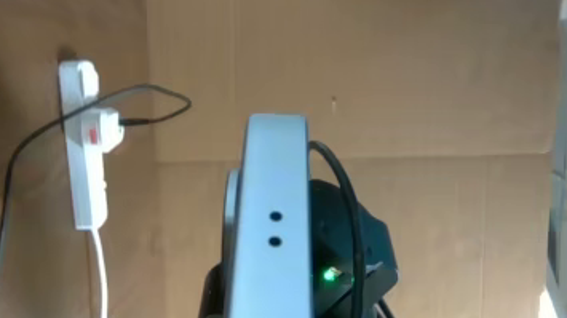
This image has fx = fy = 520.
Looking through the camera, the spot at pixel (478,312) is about 109.4cm away.
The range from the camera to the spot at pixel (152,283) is 99.4cm.
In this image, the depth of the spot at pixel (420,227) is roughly 107.1cm.
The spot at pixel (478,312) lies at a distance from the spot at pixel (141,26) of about 89.0cm.
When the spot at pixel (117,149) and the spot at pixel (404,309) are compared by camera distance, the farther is the spot at pixel (404,309).
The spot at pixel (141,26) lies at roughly 97.5cm from the camera.
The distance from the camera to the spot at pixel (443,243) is 107.4cm.
